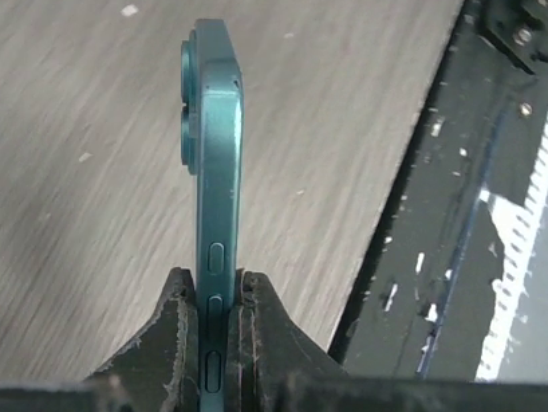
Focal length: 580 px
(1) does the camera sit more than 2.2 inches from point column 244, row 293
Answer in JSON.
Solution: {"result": true}
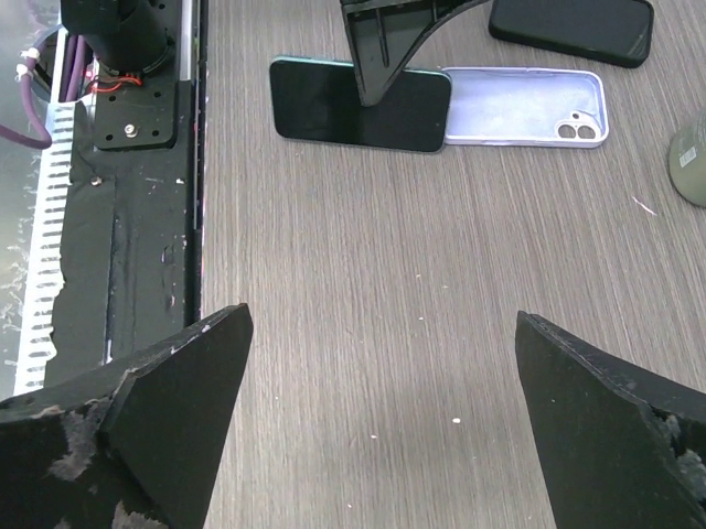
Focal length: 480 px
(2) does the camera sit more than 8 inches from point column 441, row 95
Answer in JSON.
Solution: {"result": true}
